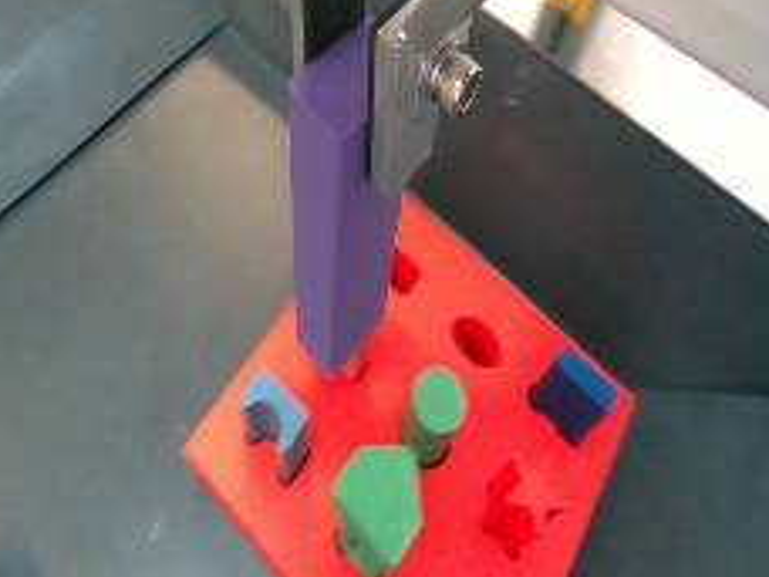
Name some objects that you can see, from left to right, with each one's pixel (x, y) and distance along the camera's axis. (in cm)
light blue arch block: [271, 409], 32.6 cm
green pentagonal block: [436, 409], 32.1 cm
dark blue block: [571, 396], 34.2 cm

